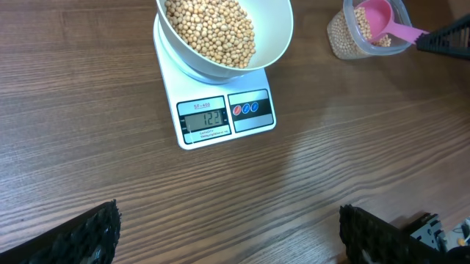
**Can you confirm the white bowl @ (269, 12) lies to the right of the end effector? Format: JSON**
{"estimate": true}

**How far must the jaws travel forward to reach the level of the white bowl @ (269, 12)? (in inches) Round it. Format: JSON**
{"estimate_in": 11}

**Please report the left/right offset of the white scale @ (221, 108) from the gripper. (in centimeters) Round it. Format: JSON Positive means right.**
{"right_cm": -2}

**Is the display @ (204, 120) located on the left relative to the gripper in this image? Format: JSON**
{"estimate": true}

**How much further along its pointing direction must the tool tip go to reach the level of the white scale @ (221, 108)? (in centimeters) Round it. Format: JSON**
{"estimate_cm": 24}

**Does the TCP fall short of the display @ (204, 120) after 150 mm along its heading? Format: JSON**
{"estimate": true}

